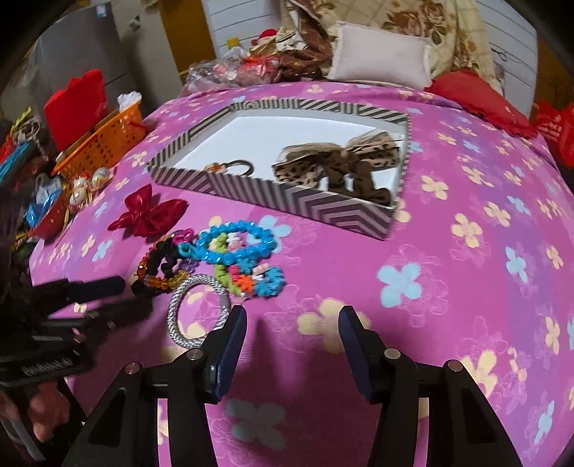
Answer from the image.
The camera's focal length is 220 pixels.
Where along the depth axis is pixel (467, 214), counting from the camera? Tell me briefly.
Looking through the camera, pixel (467, 214) is about 6.8 inches away.
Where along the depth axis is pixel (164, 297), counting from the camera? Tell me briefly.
Looking through the camera, pixel (164, 297) is about 6.7 inches away.
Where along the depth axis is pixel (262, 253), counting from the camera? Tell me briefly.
Looking through the camera, pixel (262, 253) is about 6.7 inches away.
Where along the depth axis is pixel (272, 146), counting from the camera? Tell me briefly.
Looking through the camera, pixel (272, 146) is about 11.0 inches away.
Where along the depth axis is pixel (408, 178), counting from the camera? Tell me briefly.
Looking through the camera, pixel (408, 178) is about 8.3 inches away.
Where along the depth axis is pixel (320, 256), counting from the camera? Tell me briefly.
Looking through the camera, pixel (320, 256) is about 6.8 inches away.
